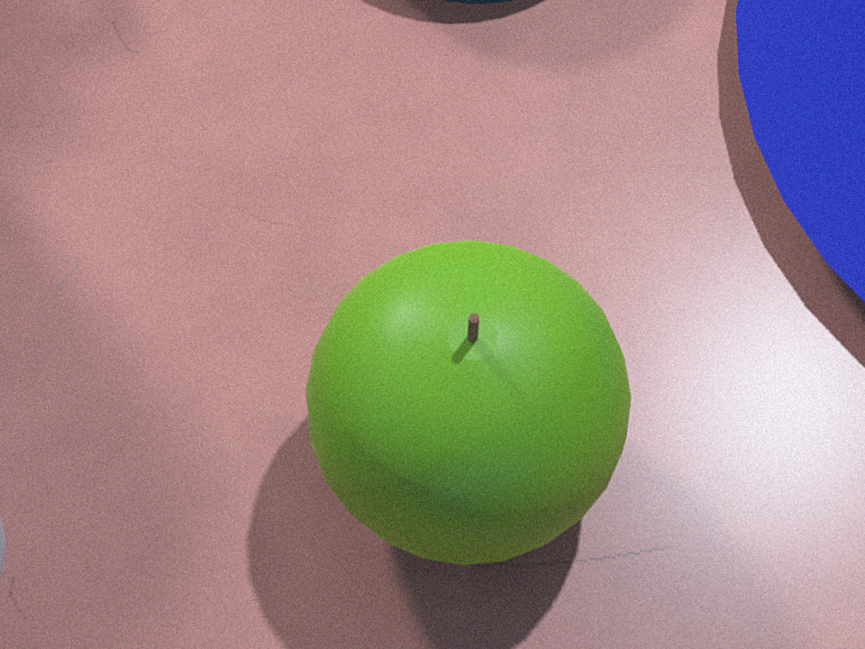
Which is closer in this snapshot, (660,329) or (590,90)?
(660,329)

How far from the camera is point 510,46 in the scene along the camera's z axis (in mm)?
552

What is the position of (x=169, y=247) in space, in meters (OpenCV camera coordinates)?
(-0.073, -0.021, 0.521)

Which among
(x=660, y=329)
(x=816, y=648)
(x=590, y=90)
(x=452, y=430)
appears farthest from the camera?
(x=590, y=90)

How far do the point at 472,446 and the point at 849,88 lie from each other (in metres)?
0.182

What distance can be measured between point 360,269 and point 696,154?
0.102 metres

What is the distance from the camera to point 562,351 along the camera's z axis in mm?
433

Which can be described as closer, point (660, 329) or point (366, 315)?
point (366, 315)

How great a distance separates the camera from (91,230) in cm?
52.3

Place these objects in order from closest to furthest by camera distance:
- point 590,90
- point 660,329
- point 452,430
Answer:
point 452,430 → point 660,329 → point 590,90

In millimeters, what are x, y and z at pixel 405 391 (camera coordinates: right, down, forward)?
(-6, 15, 427)

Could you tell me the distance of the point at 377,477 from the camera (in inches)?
17.07

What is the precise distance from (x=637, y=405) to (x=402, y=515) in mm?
93

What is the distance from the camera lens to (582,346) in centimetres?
43.7

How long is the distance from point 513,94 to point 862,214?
106mm

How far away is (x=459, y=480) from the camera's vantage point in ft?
1.400

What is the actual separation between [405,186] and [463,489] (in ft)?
0.425

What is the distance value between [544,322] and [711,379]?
3.48 inches

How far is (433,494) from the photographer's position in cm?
42.9

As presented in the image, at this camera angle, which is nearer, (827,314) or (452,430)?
(452,430)

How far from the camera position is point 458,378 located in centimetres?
42.6

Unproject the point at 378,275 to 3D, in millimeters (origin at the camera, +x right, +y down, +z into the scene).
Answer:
(-13, -12, 450)

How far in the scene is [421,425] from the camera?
42.5 cm
